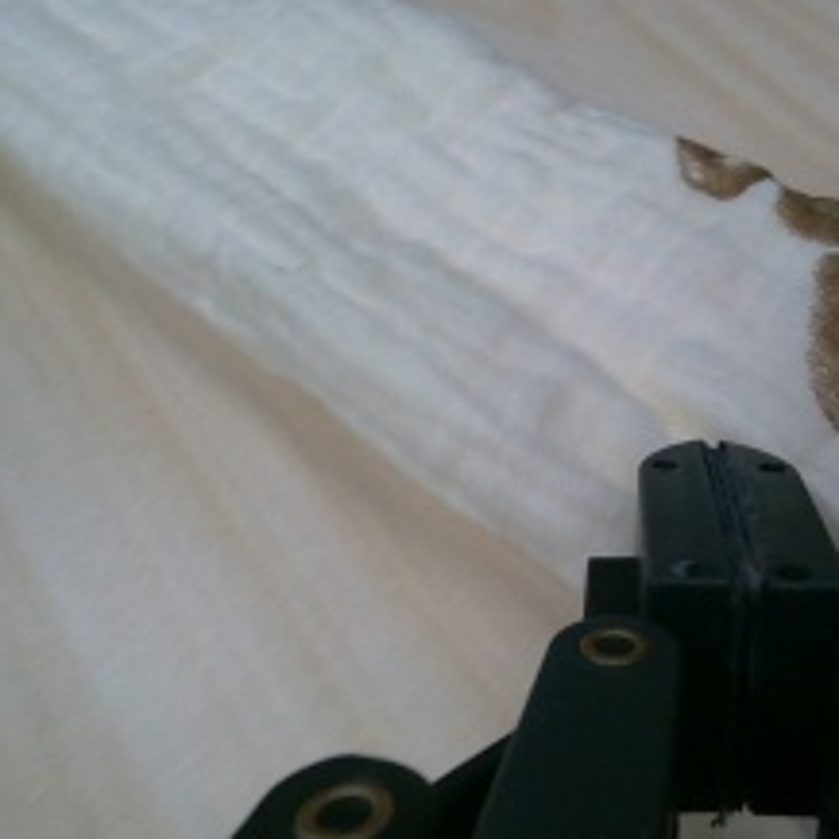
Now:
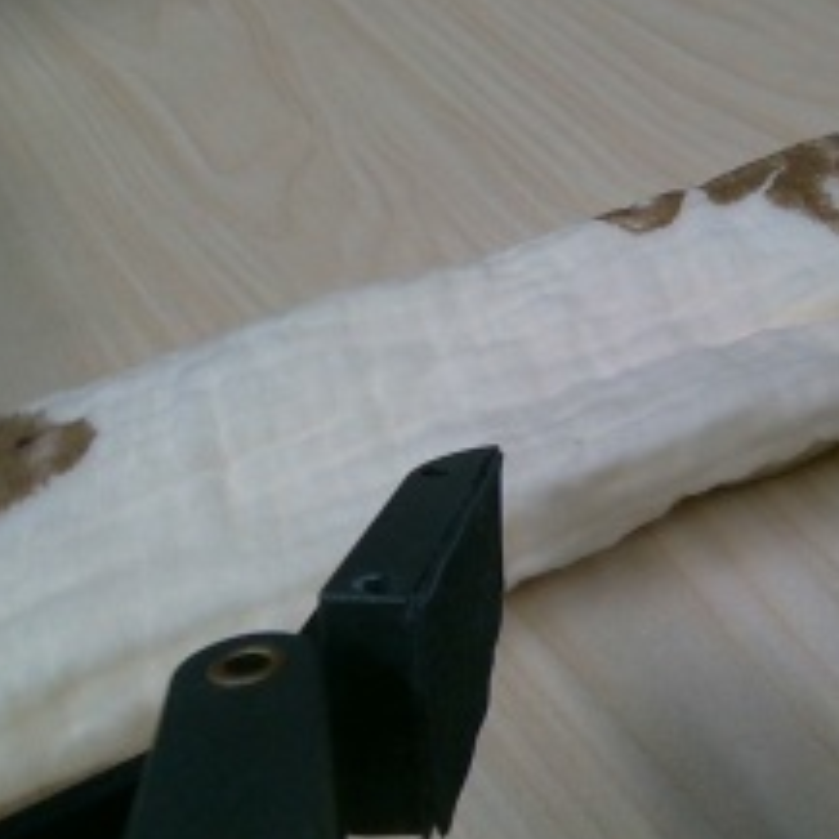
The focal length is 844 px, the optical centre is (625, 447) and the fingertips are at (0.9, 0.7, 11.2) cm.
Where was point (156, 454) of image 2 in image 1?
[216, 9]
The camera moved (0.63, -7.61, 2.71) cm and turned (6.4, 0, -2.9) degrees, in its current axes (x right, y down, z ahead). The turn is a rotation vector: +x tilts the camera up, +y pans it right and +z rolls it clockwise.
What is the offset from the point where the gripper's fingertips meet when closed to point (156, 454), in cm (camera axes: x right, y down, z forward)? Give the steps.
In image 1: (216, 9)
Lens distortion: small
With the camera's turn undone = (216, 9) rotated by (-6.4, 0, 2.9) degrees = (256, 104)
Shift in y = 104 - 454 = -350 px
Pixels from centre = 104 - 447 = -343 px
Depth = (focal length * move down - pixels from centre * move ahead) / shift = (844 * (-7.61) - (-343) * 2.71) / (-350) = (-6422.84 - (-929.53)) / (-350) = -5493.31 / (-350) = 15.7 cm
Right of the camera = (x - centre x) * depth / focal length = (156 - 625) * 15.7 / 844 = -8.7 cm
Down from the camera = (y - centre y) * depth / focal length = (454 - 447) * 15.7 / 844 = 0.1 cm
Offset = (right, down, depth) - fingertips = (-8.7, 0.1, 15.7) - (0.9, 0.7, 11.2) = (-9.6, -0.6, 4.5) cm
Between the fingers? no
